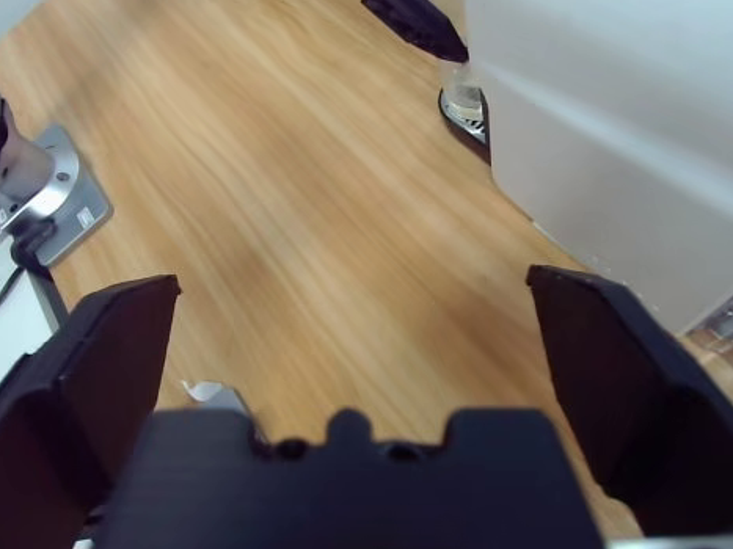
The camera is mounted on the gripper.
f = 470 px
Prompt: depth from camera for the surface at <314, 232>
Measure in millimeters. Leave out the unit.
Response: 422

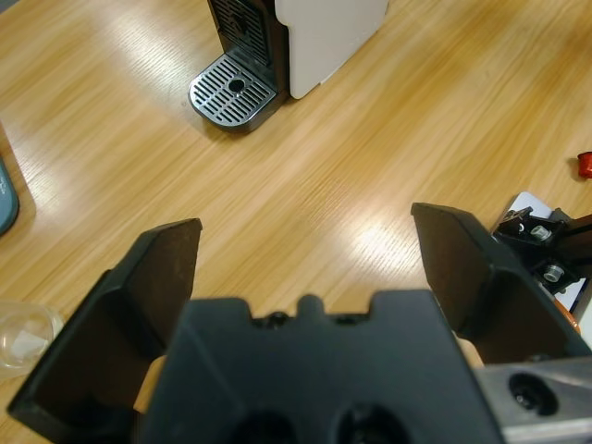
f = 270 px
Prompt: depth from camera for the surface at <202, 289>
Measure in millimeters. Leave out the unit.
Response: 285

